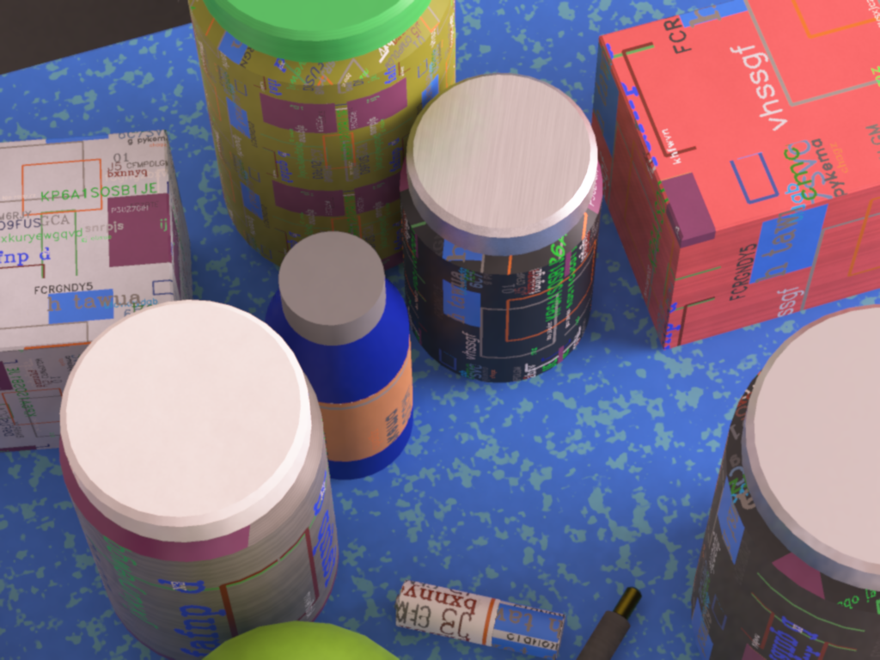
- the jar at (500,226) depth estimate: 70 cm
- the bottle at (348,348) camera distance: 70 cm
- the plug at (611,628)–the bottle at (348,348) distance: 12 cm
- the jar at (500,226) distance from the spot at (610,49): 9 cm
